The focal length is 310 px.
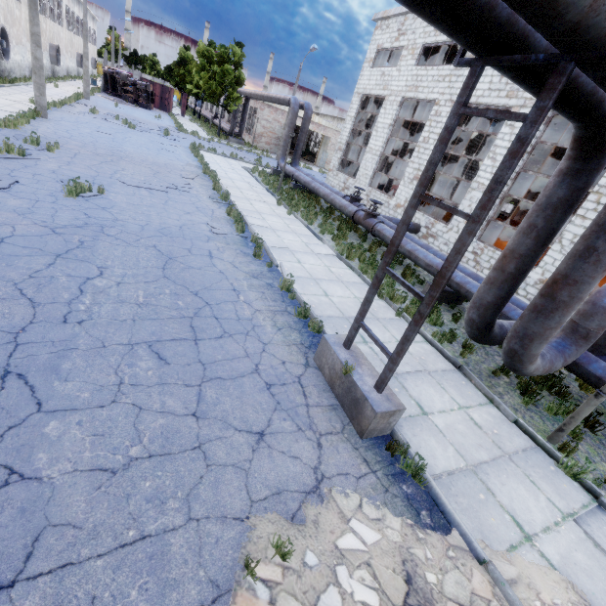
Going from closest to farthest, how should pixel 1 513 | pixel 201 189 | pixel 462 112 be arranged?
pixel 1 513, pixel 462 112, pixel 201 189

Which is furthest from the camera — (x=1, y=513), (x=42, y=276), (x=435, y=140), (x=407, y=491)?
(x=435, y=140)

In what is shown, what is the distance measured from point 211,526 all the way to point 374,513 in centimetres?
186

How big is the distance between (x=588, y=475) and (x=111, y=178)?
50.9 feet

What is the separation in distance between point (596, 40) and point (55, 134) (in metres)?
19.2

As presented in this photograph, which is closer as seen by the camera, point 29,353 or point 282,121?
point 29,353

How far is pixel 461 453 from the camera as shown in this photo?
16.4 feet

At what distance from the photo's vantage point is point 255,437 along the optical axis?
4.10 m

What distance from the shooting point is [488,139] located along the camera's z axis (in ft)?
95.2

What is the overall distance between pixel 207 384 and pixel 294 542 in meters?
2.33

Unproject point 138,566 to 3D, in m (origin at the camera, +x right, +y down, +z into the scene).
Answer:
(-1.42, 2.27, 2.66)

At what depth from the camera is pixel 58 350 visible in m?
4.32

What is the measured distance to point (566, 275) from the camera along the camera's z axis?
501 cm

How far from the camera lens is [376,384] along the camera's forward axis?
15.5 feet

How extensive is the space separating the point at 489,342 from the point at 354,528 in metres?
5.09

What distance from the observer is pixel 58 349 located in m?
4.33

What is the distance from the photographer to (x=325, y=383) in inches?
214

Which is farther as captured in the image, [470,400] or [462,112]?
[470,400]

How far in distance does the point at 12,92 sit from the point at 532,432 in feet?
105

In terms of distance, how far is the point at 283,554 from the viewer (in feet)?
9.68

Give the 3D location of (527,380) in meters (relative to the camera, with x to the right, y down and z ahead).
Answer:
(5.20, 1.80, 7.27)

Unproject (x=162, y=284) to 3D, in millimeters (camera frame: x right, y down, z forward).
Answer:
(-2931, -379, 6516)

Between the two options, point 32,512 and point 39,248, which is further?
point 39,248
